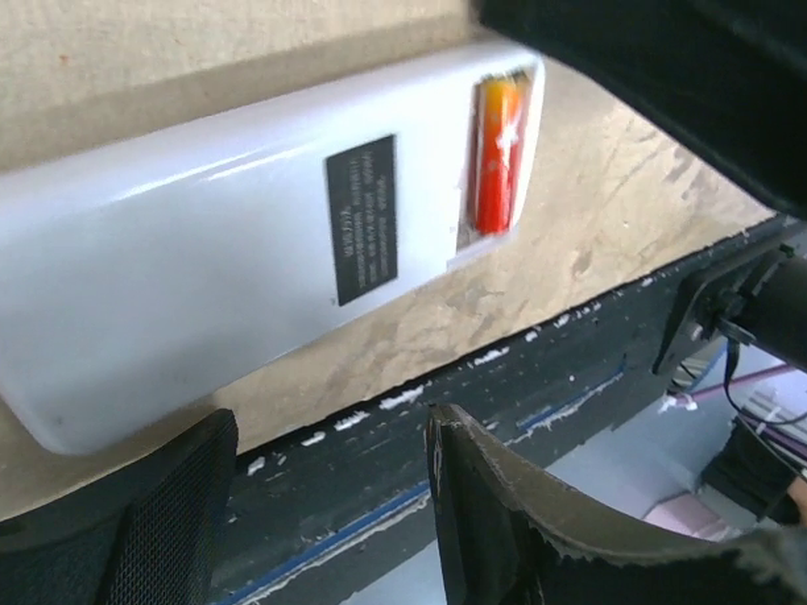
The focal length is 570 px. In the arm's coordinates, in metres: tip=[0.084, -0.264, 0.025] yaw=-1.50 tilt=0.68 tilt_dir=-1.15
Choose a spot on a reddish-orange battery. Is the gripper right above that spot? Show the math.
Reddish-orange battery: pixel (501, 91)
Going straight down, the gripper lands at: (297, 373)
Error right in the image ≈ 0.043 m
Error up in the image ≈ 0.075 m
Image right, in the arm's axes = (cos(yaw), sin(yaw)) = (cos(-1.50), sin(-1.50)) = (0.071, -0.997)
Image up, in the arm's axes = (-sin(yaw), cos(yaw)) = (0.997, 0.071)
Move = error right * image right + error up * image up = 0.043 * (0.071, -0.997) + 0.075 * (0.997, 0.071) = (0.078, -0.038) m
Target = tip + move = (0.084, -0.264) + (0.078, -0.038) = (0.162, -0.302) m
Distance to move = sqrt(0.078^2 + (-0.038)^2) = 0.087 m
Lined up (within 0.02 m)? 0.087 >= 0.02, so no
